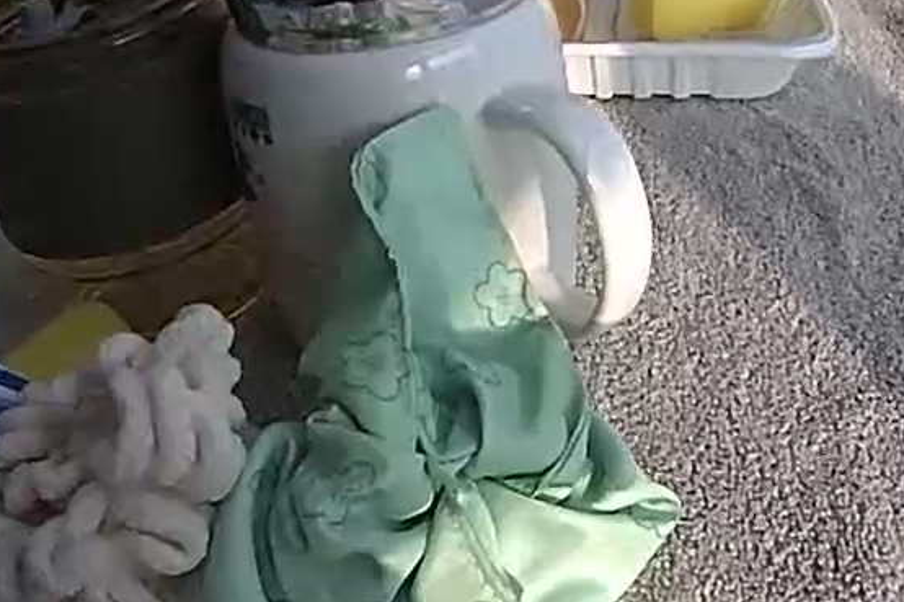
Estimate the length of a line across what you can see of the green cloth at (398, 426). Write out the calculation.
Actual size ≈ 7.7 cm
Opposite edges: (213, 531), (562, 335)
Size in the image = √((562 - 213)² + (531 - 335)²) = 400 px
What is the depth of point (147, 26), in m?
0.238
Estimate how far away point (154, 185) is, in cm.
26.1
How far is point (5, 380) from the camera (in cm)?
20.9
